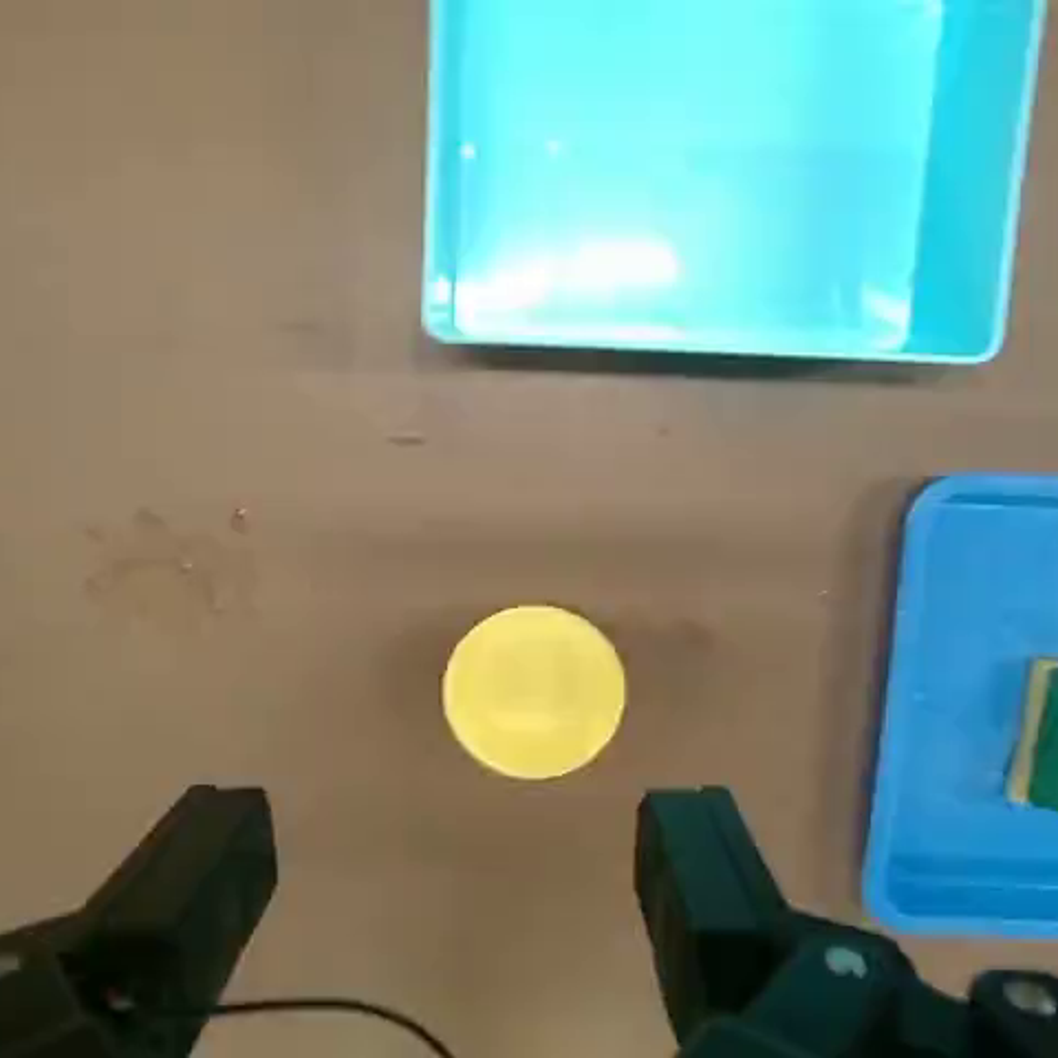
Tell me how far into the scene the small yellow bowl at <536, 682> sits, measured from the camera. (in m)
The small yellow bowl at <536, 682> sits about 0.574 metres away.
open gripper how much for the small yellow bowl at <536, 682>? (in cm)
11.9 centimetres wide.
